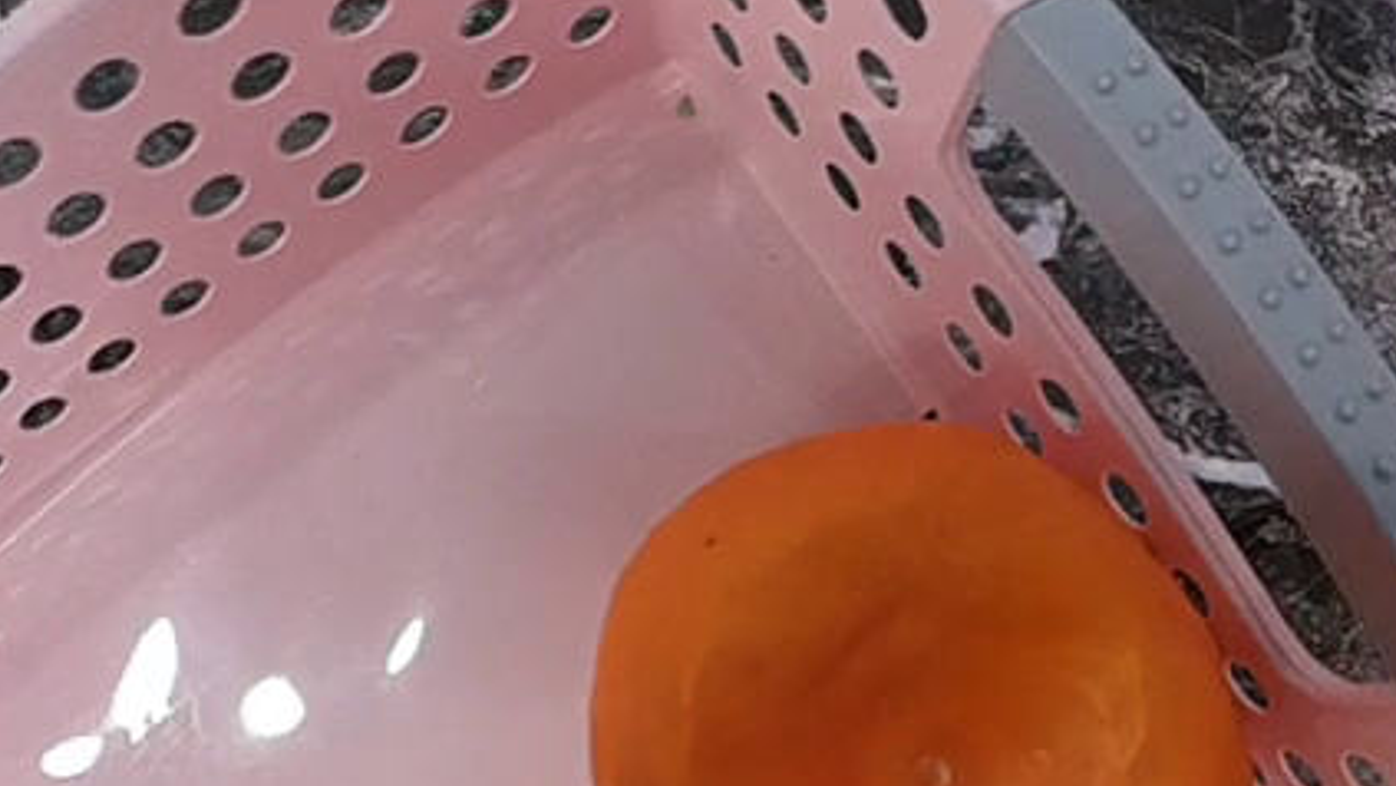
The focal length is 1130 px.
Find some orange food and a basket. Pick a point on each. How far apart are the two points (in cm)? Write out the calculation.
Orange food: at (922, 738), depth ~ 11.9 cm
Basket: at (235, 110), depth ~ 12.3 cm
Gap in the image plane ~ 11.4 cm
Depth gap = 12.3 - 11.9 = 0.4 cm
Straight-line distance = sqrt(gap in the image plane**2 + depth gap**2) = sqrt(11.4**2 + 0.4**2) = 11.4 cm
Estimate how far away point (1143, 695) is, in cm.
12.1
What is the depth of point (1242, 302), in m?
0.098
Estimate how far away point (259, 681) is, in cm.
16.2
